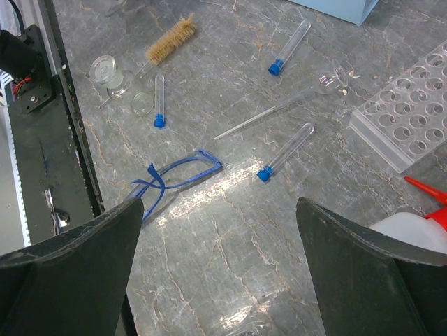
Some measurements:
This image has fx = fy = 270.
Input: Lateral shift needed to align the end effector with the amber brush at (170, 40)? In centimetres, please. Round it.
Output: 7cm to the left
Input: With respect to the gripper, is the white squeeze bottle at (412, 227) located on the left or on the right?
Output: right
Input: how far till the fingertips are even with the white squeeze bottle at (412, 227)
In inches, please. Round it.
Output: 1in
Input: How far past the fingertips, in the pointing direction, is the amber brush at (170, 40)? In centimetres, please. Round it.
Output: 33cm
